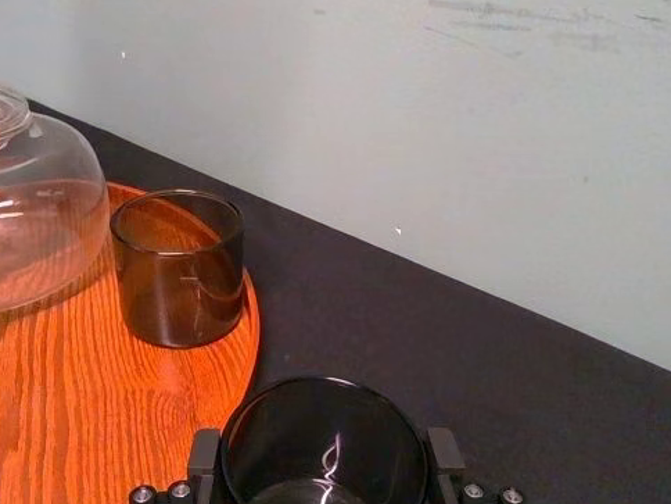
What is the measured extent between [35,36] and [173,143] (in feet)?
0.698

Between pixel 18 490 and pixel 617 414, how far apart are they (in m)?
0.284

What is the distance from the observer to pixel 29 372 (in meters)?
0.253

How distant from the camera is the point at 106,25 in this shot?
0.491m

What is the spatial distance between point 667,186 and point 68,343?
325 mm

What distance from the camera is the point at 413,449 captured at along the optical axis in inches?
6.98

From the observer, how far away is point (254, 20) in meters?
0.401

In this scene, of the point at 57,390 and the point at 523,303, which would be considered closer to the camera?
the point at 57,390

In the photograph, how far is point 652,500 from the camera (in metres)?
0.242

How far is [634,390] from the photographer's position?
12.00 inches

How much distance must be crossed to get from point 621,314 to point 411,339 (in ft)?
0.424

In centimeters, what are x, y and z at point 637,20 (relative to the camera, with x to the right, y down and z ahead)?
(14.7, -11.3, 28.1)

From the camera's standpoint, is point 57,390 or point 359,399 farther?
point 57,390

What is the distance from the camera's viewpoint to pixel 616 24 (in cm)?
28.6

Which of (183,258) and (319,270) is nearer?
(183,258)

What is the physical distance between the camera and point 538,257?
13.74 inches

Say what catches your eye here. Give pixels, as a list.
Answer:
- glass [323, 496]

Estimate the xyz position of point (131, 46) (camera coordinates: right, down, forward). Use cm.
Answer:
(-18.1, -18.2, 48.2)
